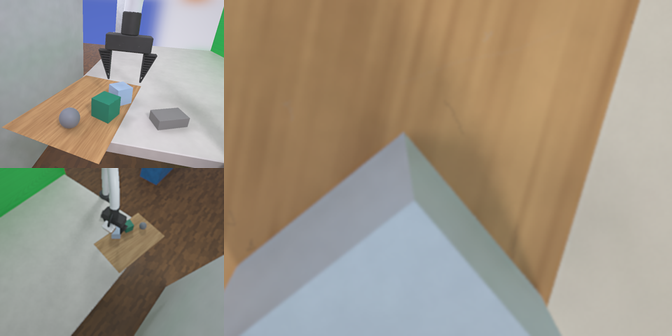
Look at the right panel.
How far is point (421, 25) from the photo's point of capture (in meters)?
0.141

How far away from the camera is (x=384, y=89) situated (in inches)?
5.64

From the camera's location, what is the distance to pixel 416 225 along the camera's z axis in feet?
0.324

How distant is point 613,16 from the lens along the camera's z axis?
144 mm

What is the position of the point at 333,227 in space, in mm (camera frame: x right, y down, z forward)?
(-21, 11, 118)

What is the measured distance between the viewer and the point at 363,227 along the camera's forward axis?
0.105 m

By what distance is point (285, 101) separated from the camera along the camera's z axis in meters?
0.142

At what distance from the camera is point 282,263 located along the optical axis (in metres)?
0.122

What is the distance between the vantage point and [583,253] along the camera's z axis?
0.158 metres

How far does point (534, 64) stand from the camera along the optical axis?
0.476ft
